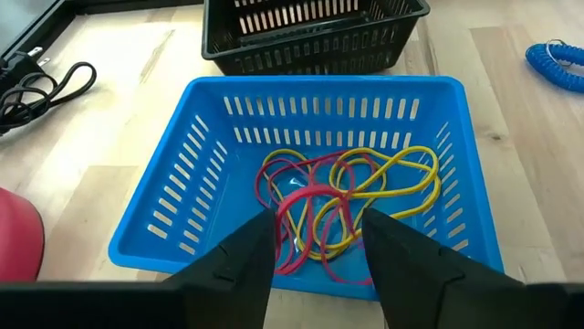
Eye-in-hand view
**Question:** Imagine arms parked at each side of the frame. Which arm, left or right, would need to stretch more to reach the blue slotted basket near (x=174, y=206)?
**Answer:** Right

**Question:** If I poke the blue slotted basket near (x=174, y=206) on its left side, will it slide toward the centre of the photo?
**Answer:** Yes

